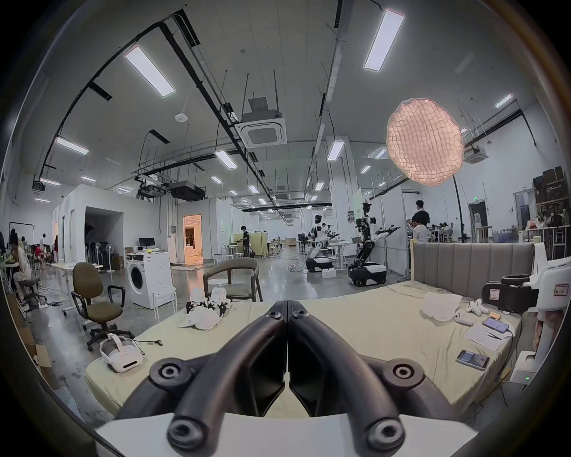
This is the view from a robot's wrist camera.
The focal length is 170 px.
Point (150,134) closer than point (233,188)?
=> Yes
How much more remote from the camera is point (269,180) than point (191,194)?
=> 2.55 m
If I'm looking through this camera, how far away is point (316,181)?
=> 8.06 m
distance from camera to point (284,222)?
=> 8.50 m
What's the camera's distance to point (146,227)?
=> 5.78 m
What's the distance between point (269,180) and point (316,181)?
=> 2.75 m
